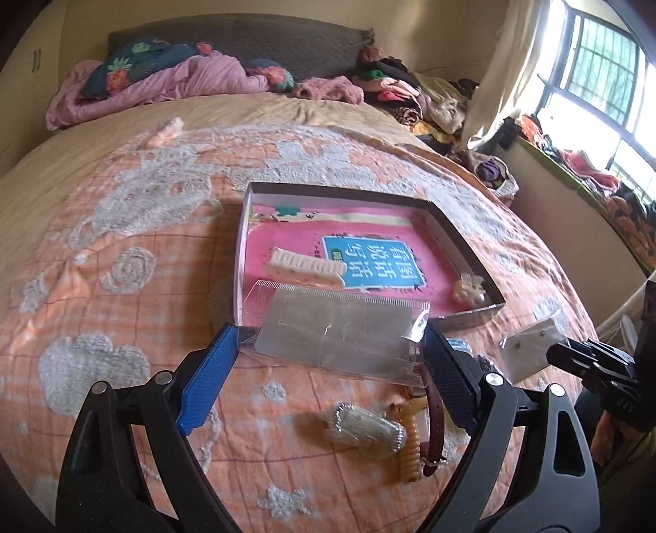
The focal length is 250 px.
**Which is the far one, the point at (260, 233) or the point at (472, 180)?
a. the point at (472, 180) b. the point at (260, 233)**
a. the point at (472, 180)

**Which is the far one, the point at (418, 253) or the point at (426, 147)?
a. the point at (418, 253) b. the point at (426, 147)**
b. the point at (426, 147)

**Which is the far one, the point at (300, 349) or the point at (392, 276)?
a. the point at (392, 276) b. the point at (300, 349)**
a. the point at (392, 276)

**Depth reading at the point at (407, 394)?
a. 197 mm b. 91 mm c. 426 mm d. 920 mm**
a. 197 mm

